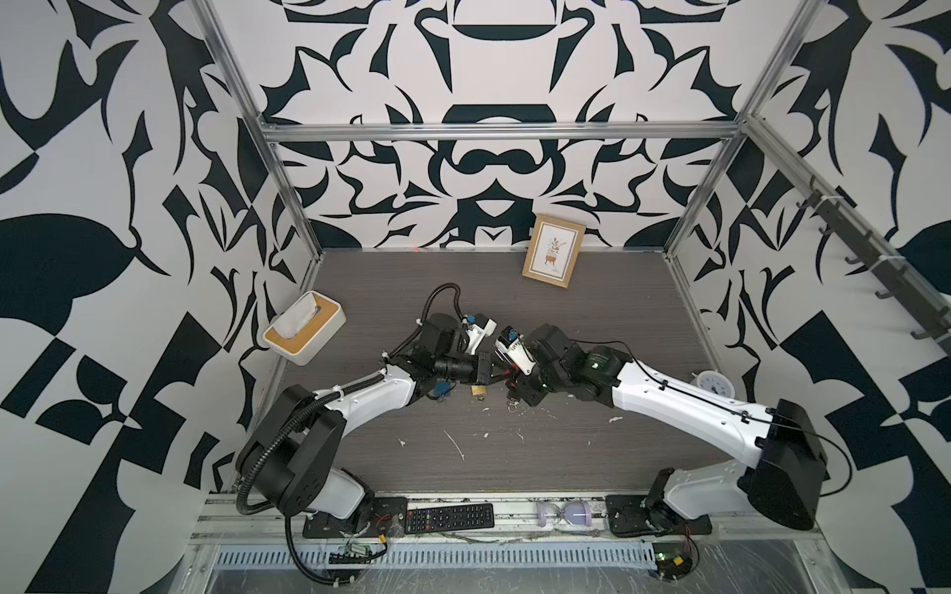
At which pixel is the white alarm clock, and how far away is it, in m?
(715, 380), 0.924 m
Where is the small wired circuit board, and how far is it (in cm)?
(359, 554), 71.2 cm
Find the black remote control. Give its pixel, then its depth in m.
(435, 519), 0.738 m
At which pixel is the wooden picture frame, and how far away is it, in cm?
(554, 249), 111.6 cm
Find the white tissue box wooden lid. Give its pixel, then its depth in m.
(295, 335), 0.973 m
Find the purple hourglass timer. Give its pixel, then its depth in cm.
(579, 513), 73.4 cm
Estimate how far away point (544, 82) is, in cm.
88.1
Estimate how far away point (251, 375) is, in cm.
94.6
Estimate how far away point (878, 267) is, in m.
0.609
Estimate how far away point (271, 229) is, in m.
1.040
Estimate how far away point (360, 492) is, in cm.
63.7
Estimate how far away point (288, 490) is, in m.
0.427
